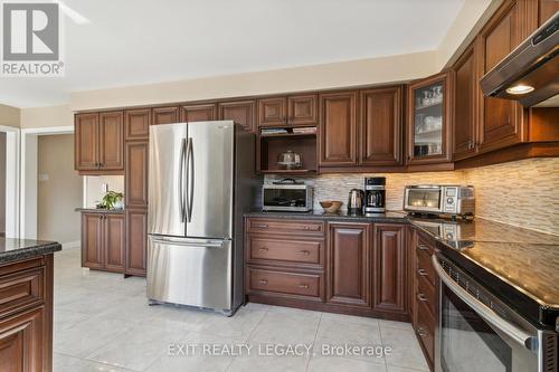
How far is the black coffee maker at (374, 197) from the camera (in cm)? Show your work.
Edges: (375, 176), (374, 213)
Real size ≈ 38.7 cm
Size in pixels = √((375 − 374)² + (213 − 176)²) = 37 px
Focal length ≈ 280 px
Depth = focal length × real size / size in pixels = 280 × 38.7 / 37 = 292.9 cm
